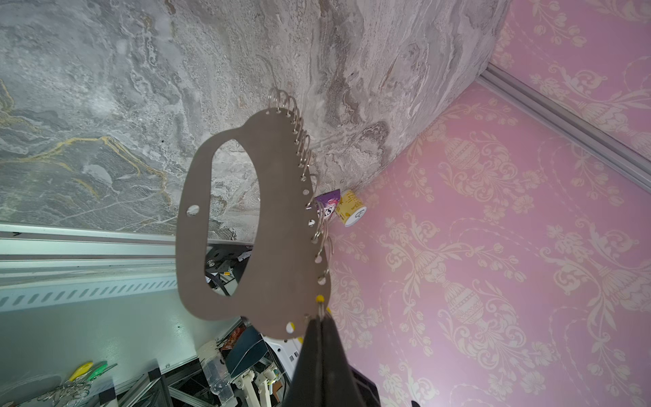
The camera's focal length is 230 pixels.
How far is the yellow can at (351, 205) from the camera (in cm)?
58.8
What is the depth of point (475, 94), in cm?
68.7
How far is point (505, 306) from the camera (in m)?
0.573
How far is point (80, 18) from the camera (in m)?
0.149
